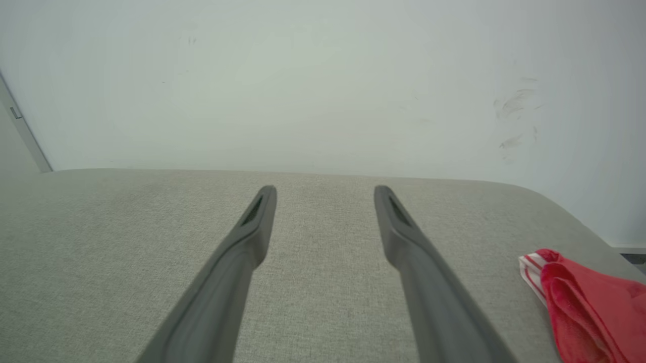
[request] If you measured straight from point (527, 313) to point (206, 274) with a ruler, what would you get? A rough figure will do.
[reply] About 28 centimeters apart.
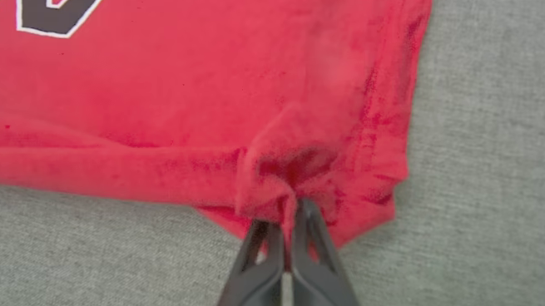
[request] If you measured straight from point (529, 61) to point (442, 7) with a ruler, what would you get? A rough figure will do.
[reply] About 4 centimeters apart.
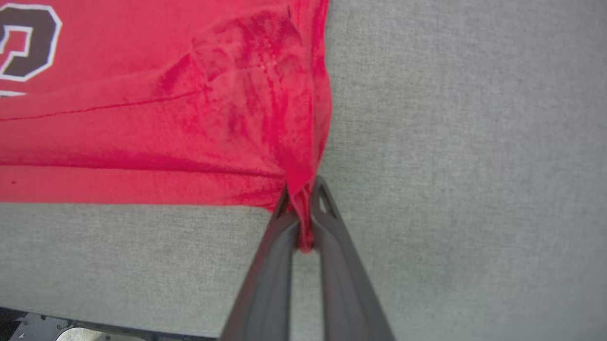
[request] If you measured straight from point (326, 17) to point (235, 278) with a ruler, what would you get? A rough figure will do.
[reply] About 16 centimeters apart.
